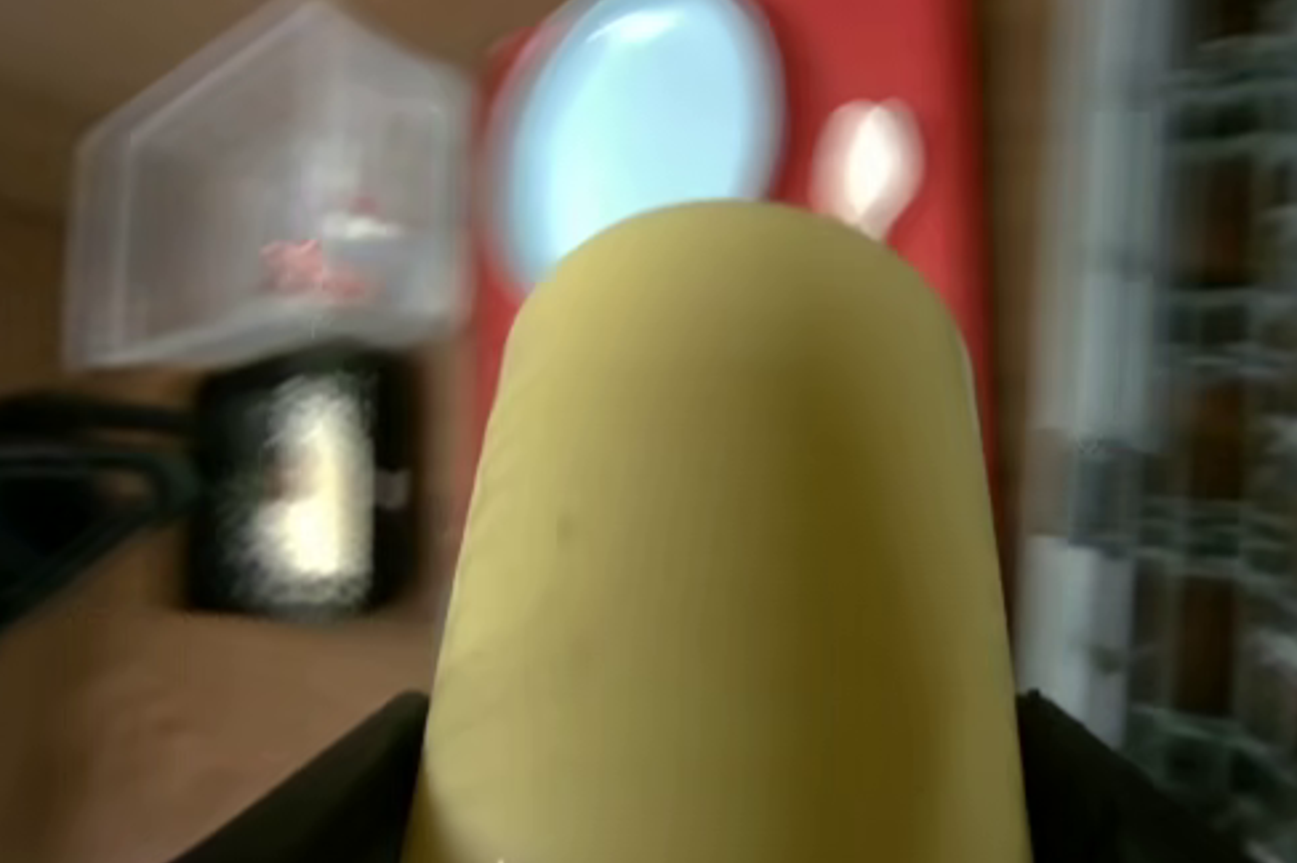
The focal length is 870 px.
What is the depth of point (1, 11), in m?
0.676
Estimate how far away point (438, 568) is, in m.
0.534
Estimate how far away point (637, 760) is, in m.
0.072
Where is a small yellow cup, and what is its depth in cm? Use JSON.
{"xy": [728, 555], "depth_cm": 8.2}
